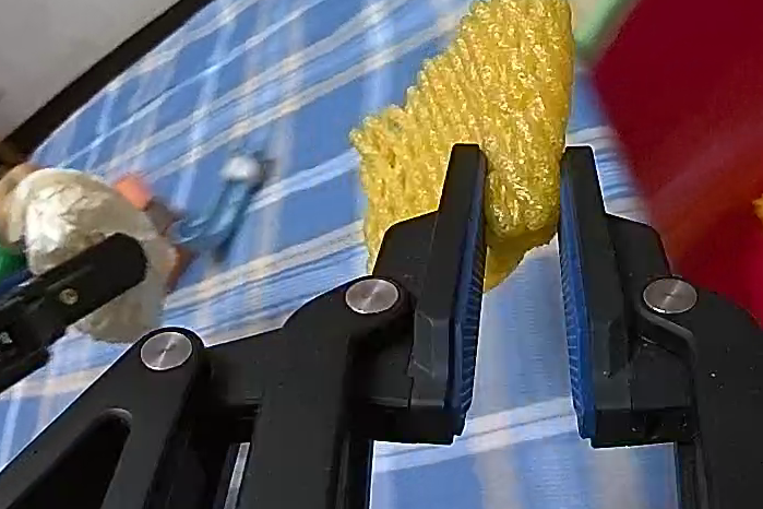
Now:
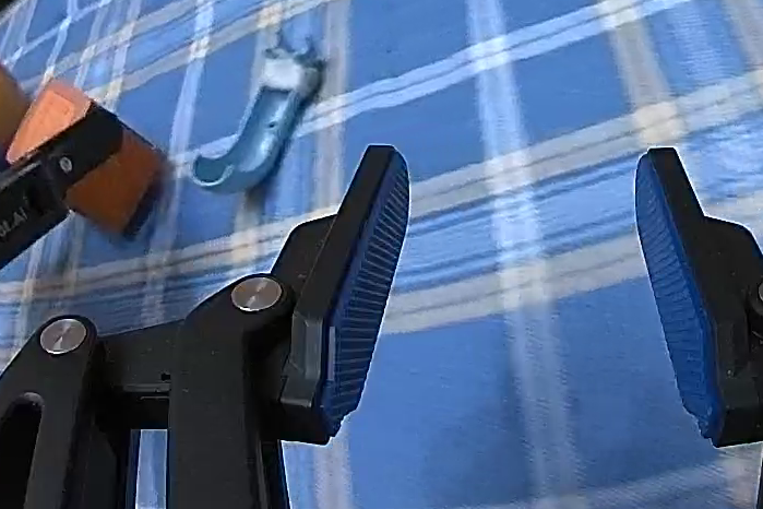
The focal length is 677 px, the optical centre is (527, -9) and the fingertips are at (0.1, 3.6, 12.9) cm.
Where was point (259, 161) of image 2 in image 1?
[220, 228]
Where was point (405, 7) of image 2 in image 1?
[327, 118]
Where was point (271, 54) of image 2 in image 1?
[235, 154]
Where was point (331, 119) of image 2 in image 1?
[271, 198]
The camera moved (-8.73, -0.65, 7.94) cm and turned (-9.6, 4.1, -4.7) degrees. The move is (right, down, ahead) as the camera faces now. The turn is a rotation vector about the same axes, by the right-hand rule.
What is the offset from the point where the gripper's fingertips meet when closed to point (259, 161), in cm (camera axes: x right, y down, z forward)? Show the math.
In image 1: (220, 228)
Lens distortion: too large to triangulate
Estimated depth ≈ 23.2 cm
Right of the camera ≈ -10.0 cm
Down from the camera ≈ 6.3 cm
Offset = (right, down, depth) - fingertips = (-10.0, 6.3, 23.2) - (0.1, 3.6, 12.9) = (-10.1, 2.7, 10.3) cm
Would the fingertips close on that exact spot? no
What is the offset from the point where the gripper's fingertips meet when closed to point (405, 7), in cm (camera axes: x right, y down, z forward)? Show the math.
In image 1: (327, 118)
Lens distortion: too large to triangulate
Estimated depth ≈ 26.8 cm
Right of the camera = (x - centre x) * depth / focal length = (405 - 527) * 26.8 / 677 = -4.8 cm
Down from the camera = (y - centre y) * depth / focal length = (7 - (-9)) * 26.8 / 677 = 0.6 cm
Offset = (right, down, depth) - fingertips = (-4.8, 0.6, 26.8) - (0.1, 3.6, 12.9) = (-4.9, -3.0, 13.9) cm
Would the fingertips close on that exact spot? no
